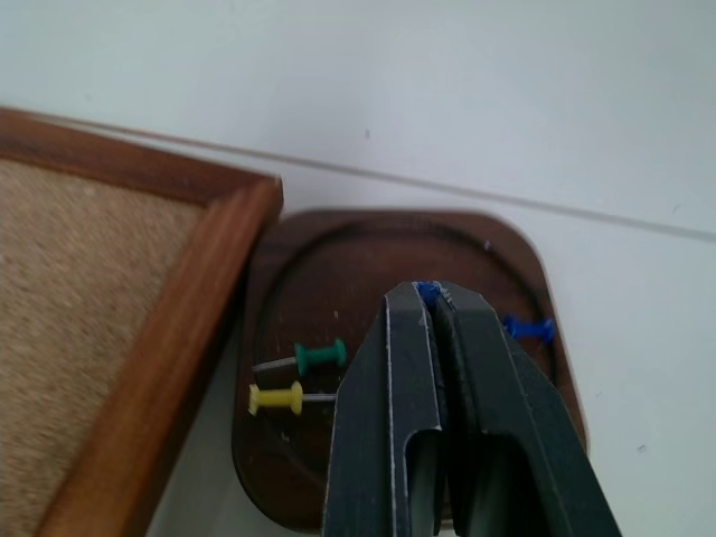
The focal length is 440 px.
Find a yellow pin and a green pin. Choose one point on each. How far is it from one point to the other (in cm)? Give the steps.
Yellow pin: at (274, 396), depth ≈ 11.0 cm
Green pin: at (318, 355), depth ≈ 11.8 cm
Gap across the image ≈ 1.4 cm
Depth gap = 11.8 - 11.0 = 0.8 cm
Distance = √(gap across the image² + depth gap²) = √(1.4² + 0.8²) = 1.6 cm
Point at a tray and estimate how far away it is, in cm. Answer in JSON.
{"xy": [337, 257], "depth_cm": 13.5}
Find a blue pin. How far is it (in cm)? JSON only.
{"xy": [529, 327], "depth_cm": 12.5}
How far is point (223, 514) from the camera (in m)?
0.105
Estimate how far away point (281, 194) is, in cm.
14.9
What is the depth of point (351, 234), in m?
0.138
